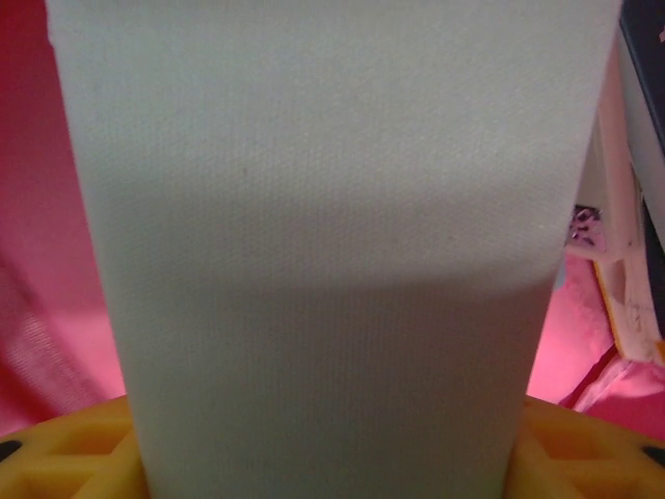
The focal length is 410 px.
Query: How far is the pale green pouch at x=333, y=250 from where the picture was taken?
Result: Looks like 4.5 cm.
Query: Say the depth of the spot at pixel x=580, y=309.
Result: About 21.3 cm.
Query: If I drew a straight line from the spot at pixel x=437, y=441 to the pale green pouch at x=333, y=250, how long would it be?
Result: Estimated: 3.0 cm.
